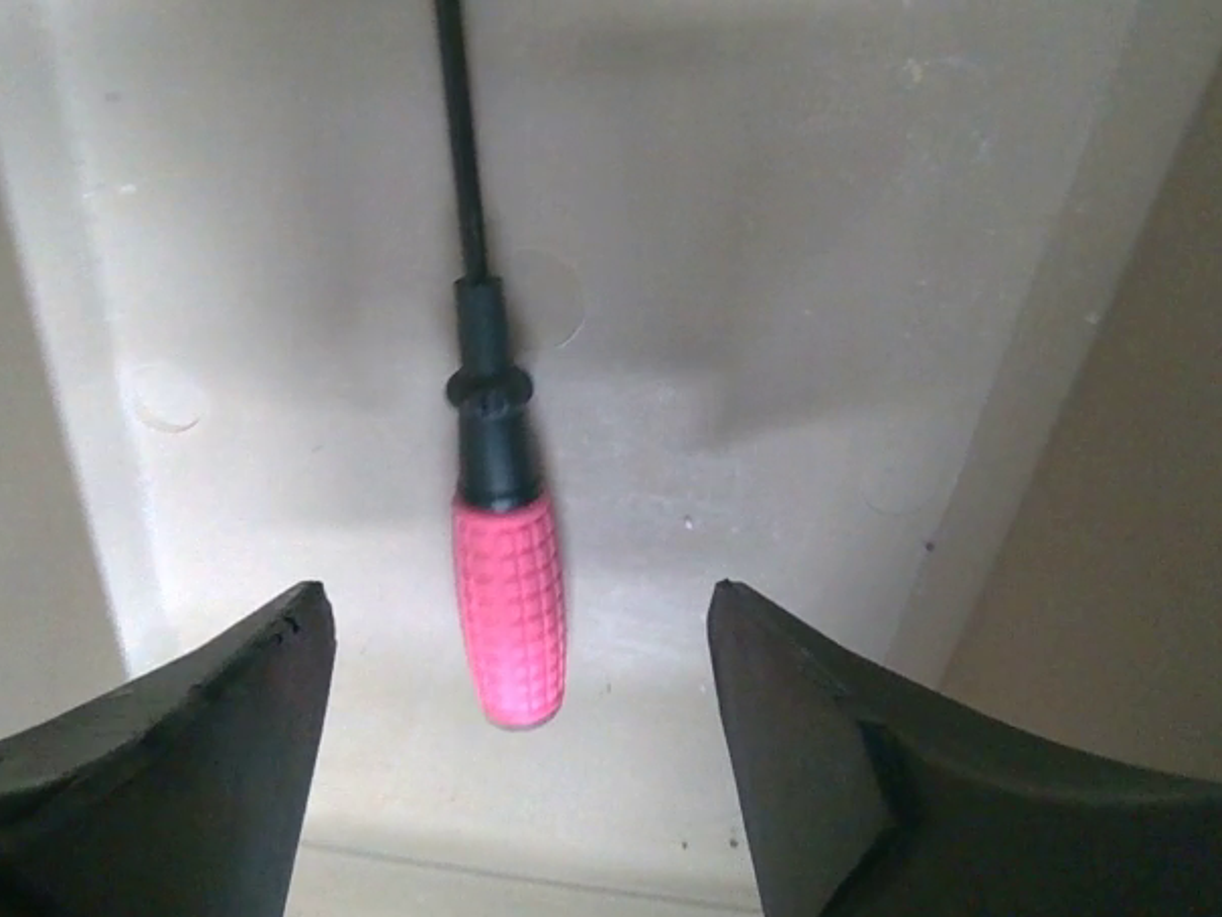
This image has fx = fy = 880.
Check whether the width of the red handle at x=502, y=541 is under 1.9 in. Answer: yes
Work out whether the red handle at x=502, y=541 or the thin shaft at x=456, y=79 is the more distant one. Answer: red handle
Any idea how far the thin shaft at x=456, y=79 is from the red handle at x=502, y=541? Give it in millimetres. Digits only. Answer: 84
